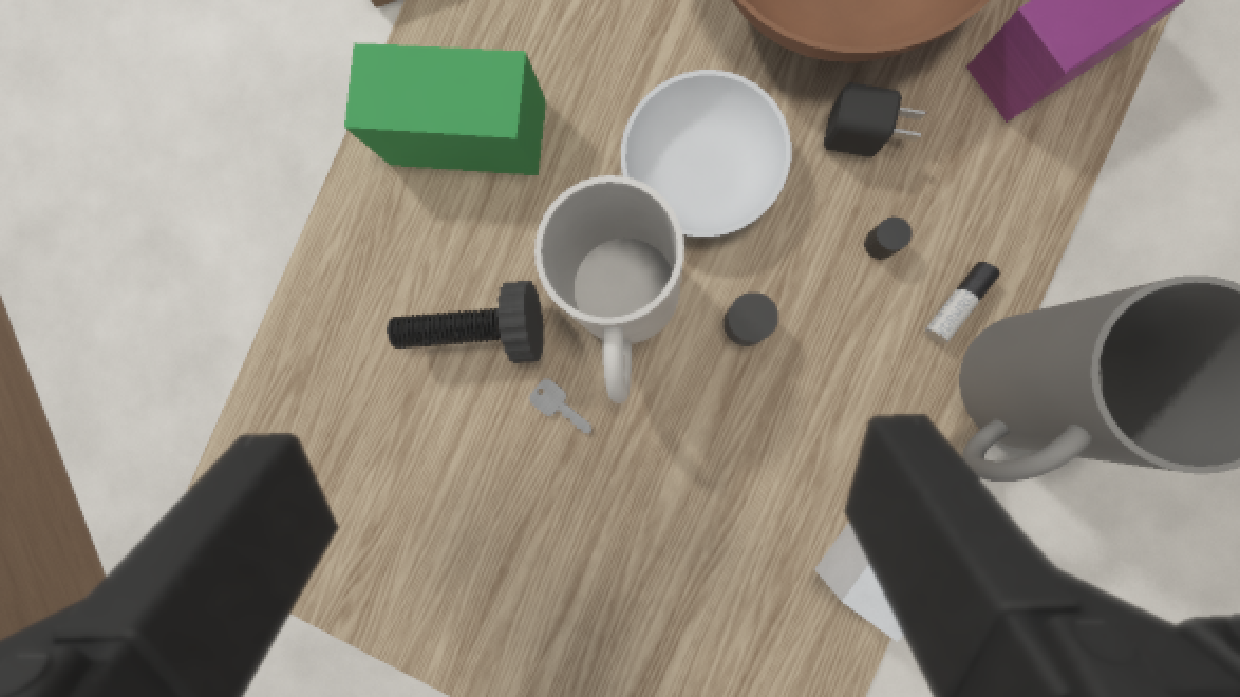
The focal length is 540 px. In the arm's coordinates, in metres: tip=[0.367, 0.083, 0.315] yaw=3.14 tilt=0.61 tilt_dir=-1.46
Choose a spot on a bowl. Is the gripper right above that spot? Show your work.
Bowl: at (708, 151)
Spot straight below the gripper: (646, 419)
Error right in the image ≈ 0.044 m
Error up in the image ≈ 0.165 m
Image right, in the arm's axes = (cos(yaw), sin(yaw)) = (cos(3.14), sin(3.14)) = (-1.000, 0.002)
Image up, in the arm's axes = (-sin(yaw), cos(yaw)) = (-0.002, -1.000)
Move = error right * image right + error up * image up = 0.044 * (-1.000, 0.002) + 0.165 * (-0.002, -1.000) = (-0.044, -0.165) m
Goal = tip + move = (0.367, 0.083) + (-0.044, -0.165) = (0.323, -0.082) m
Length of the move = sqrt((-0.044)^2 + (-0.165)^2) = 0.171 m
Lined up (within 0.02 m)? 0.171 >= 0.02, so no
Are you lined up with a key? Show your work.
Key: at (556, 404)
Spot straight below the gripper: (646, 419)
Error right in the image ≈ -0.056 m
Error up in the image ≈ 0.011 m
Image right, in the arm's axes = (cos(yaw), sin(yaw)) = (cos(3.14), sin(3.14)) = (-1.000, 0.002)
Image up, in the arm's axes = (-sin(yaw), cos(yaw)) = (-0.002, -1.000)
Move = error right * image right + error up * image up = -0.056 * (-1.000, 0.002) + 0.011 * (-0.002, -1.000) = (0.056, -0.011) m
Goal = tip + move = (0.367, 0.083) + (0.056, -0.011) = (0.423, 0.072) m
Length of the move = sqrt(0.056^2 + (-0.011)^2) = 0.057 m
Lined up (within 0.02 m)? 0.057 >= 0.02, so no
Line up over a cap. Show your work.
Cap: at (750, 319)
Spot straight below the gripper: (646, 419)
Error right in the image ≈ 0.062 m
Error up in the image ≈ 0.056 m
Image right, in the arm's axes = (cos(yaw), sin(yaw)) = (cos(3.14), sin(3.14)) = (-1.000, 0.002)
Image up, in the arm's axes = (-sin(yaw), cos(yaw)) = (-0.002, -1.000)
Move = error right * image right + error up * image up = 0.062 * (-1.000, 0.002) + 0.056 * (-0.002, -1.000) = (-0.062, -0.056) m
Goal = tip + move = (0.367, 0.083) + (-0.062, -0.056) = (0.305, 0.027) m
Length of the move = sqrt((-0.062)^2 + (-0.056)^2) = 0.084 m
Lined up before moving (within 0.02 m)? 0.084 >= 0.02, so no
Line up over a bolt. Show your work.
Bolt: at (480, 326)
Spot straight below the gripper: (646, 419)
Error right in the image ≈ -0.094 m
Error up in the image ≈ 0.058 m
Image right, in the arm's axes = (cos(yaw), sin(yaw)) = (cos(3.14), sin(3.14)) = (-1.000, 0.002)
Image up, in the arm's axes = (-sin(yaw), cos(yaw)) = (-0.002, -1.000)
Move = error right * image right + error up * image up = -0.094 * (-1.000, 0.002) + 0.058 * (-0.002, -1.000) = (0.094, -0.058) m
Goal = tip + move = (0.367, 0.083) + (0.094, -0.058) = (0.461, 0.025) m
Length of the move = sqrt(0.094^2 + (-0.058)^2) = 0.110 m
Lined up before moving (within 0.02 m)? 0.110 >= 0.02, so no
